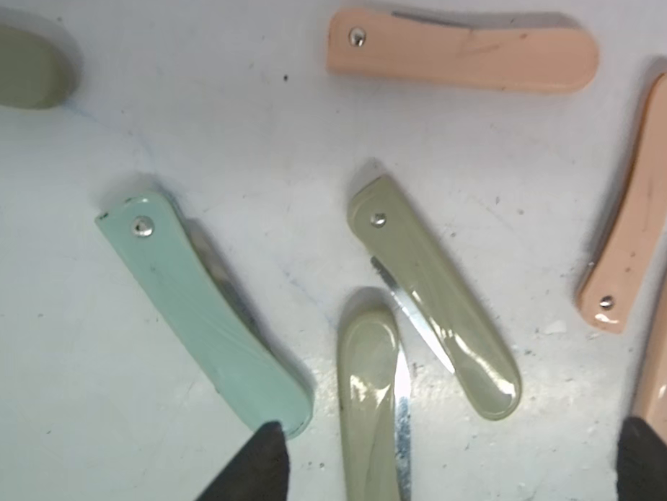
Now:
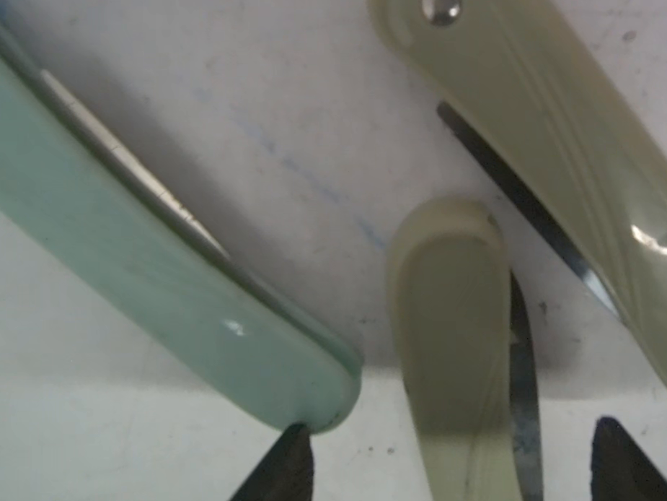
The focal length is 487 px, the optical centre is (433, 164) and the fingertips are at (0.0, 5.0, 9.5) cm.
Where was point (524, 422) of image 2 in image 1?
[402, 436]
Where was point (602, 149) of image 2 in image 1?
[441, 283]
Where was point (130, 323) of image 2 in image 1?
[194, 365]
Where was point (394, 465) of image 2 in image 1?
[322, 477]
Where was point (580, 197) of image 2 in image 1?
[431, 304]
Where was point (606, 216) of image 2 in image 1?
[443, 315]
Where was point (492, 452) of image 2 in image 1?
[383, 452]
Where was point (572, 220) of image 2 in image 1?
[430, 315]
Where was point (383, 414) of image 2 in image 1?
[321, 438]
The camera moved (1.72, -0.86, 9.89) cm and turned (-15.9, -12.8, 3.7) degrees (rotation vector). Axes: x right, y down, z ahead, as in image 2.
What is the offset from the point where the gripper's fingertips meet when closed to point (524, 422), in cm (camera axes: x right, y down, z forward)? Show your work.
In image 1: (402, 436)
Lens distortion: small, but non-square pixels can throw off triangulation
Depth ~ 10.3 cm
Right of the camera ~ 1.9 cm
Down from the camera ~ 5.1 cm
From the fingertips = (right, down, depth) - fingertips = (1.9, 5.1, 10.3) - (0.0, 5.0, 9.5) = (1.9, 0.1, 0.8) cm
If I closed now, would that point be between the fingertips? maybe
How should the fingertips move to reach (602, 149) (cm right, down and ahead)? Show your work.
In image 1: (441, 283)
Lens distortion: small
Corrected for the turn = (441, 283) rotated by (15.9, 12.8, -3.7) degrees = (554, 142)
Disparity in x = 554 - 602 = -48 px
Pixels from centre = 554 - 433 = 121 px
Depth = (focal length * move right - pixels from centre * move ahead) / disparity = (487 * 1.72 - 121 * 9.89) / (-48) = (837.64 - 1196.69) / (-48) = -359.05 / (-48) = 7.5 cm
Right of the camera = (x - centre x) * depth / focal length = (602 - 433) * 7.5 / 487 = 2.6 cm
Down from the camera = (y - centre y) * depth / focal length = (149 - 164) * 7.5 / 487 = -0.2 cm
From the fingertips = (right, down, depth) - fingertips = (2.6, -0.2, 7.5) - (0.0, 5.0, 9.5) = (2.6, -5.2, -2.0) cm
If I closed now, would that point be between the fingertips? no
